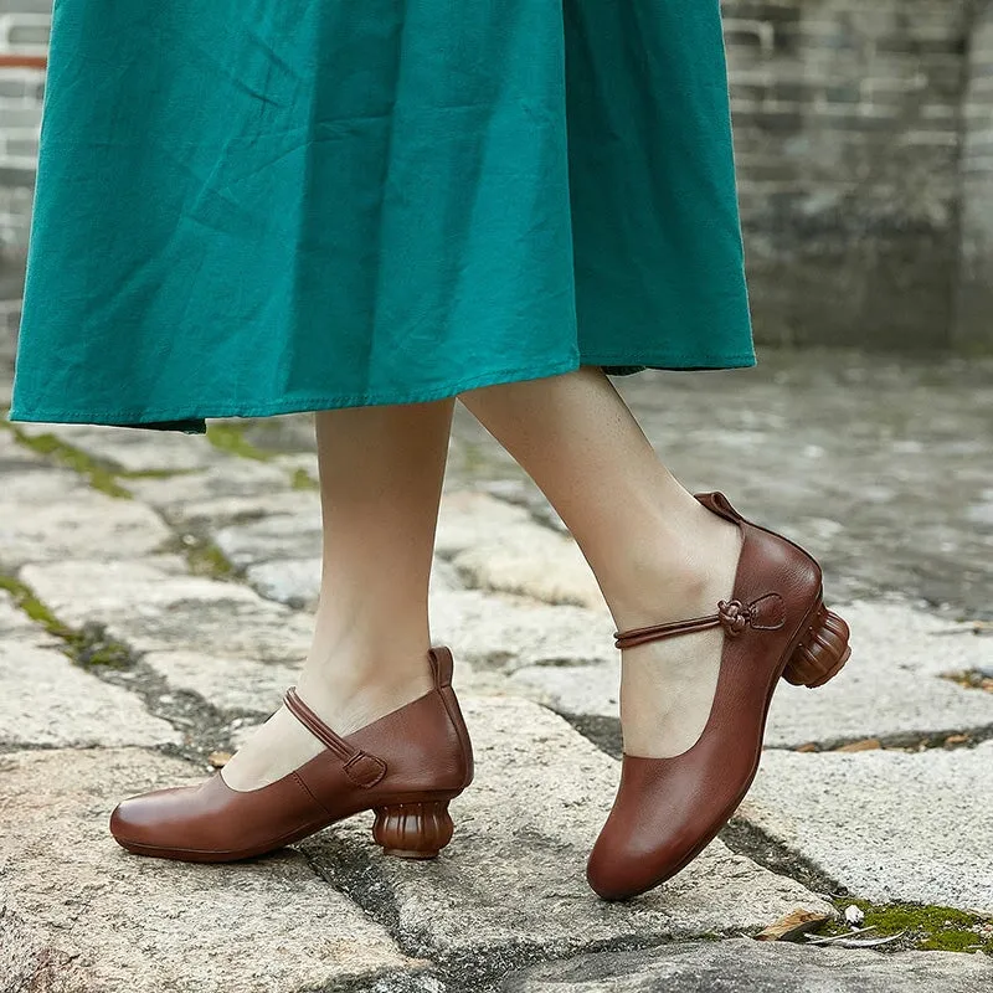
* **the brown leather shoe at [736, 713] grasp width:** 0.3 ft.
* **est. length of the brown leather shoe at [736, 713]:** 0.8 ft.
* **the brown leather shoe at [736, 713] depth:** 4.3 ft.
